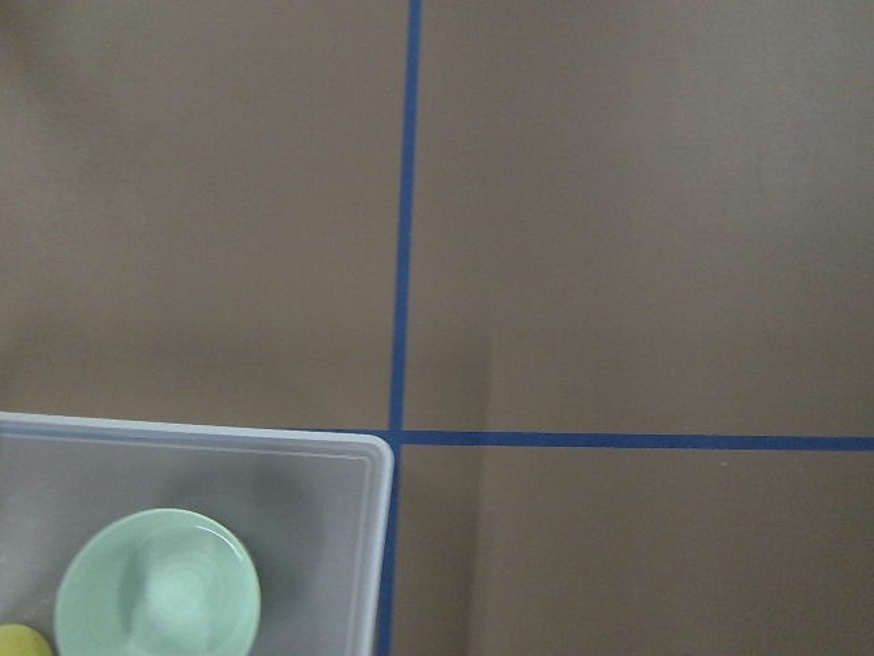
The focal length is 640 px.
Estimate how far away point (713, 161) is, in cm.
50.5
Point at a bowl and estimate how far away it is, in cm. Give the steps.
Position in the image: (161, 584)
Edge pixels: (62, 582), (257, 582)
Span in pixels = 257 - 62 = 195 px
Real span ≈ 12.0 cm
Depth = focal length * real span / span in pixels = 640 * 12.0 / 195 = 39.4 cm
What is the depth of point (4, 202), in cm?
46.3
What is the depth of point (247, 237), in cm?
47.1
